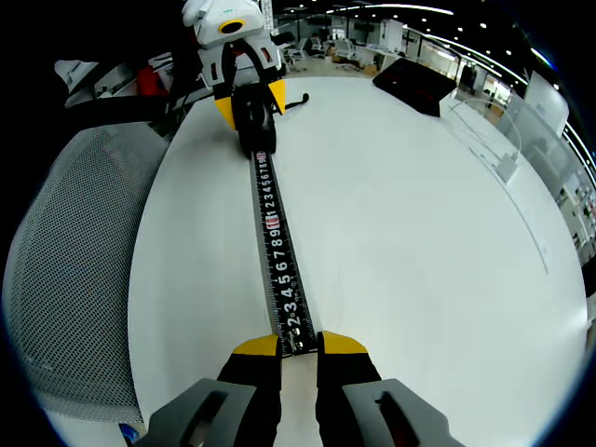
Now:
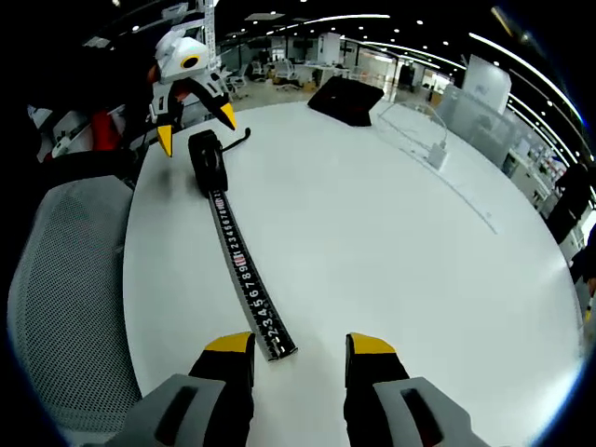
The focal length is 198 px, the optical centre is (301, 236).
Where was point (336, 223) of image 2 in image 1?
[399, 218]
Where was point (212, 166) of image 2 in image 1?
[258, 122]
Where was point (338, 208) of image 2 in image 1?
[403, 200]
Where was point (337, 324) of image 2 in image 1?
[375, 347]
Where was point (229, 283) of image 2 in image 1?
[255, 268]
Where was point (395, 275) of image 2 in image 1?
[452, 298]
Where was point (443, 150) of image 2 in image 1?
[514, 163]
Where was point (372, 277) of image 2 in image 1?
[427, 296]
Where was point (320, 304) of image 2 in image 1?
[362, 319]
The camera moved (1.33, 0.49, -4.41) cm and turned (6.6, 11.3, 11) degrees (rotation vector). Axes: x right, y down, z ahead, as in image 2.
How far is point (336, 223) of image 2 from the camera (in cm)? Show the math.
Match in image 1: (399, 218)
Lens distortion: too large to triangulate
Estimated depth ~ 23.4 cm
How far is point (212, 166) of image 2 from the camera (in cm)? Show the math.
Match in image 1: (258, 122)
Lens distortion: too large to triangulate
Estimated depth ~ 24.6 cm
